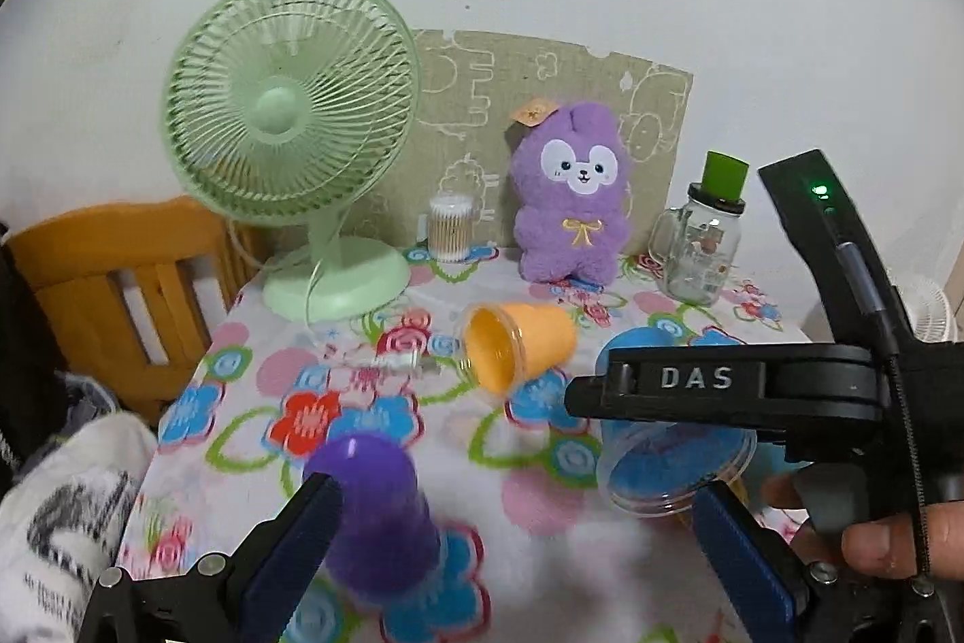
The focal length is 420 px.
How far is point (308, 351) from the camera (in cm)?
35.0
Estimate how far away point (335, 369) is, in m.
0.336
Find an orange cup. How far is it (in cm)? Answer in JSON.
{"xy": [543, 328], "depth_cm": 31.4}
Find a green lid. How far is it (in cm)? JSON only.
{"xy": [724, 172], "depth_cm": 39.5}
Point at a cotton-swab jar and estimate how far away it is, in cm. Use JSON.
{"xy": [448, 212], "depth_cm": 46.7}
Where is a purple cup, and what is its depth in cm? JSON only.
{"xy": [384, 550], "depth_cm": 17.0}
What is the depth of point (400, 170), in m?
0.473
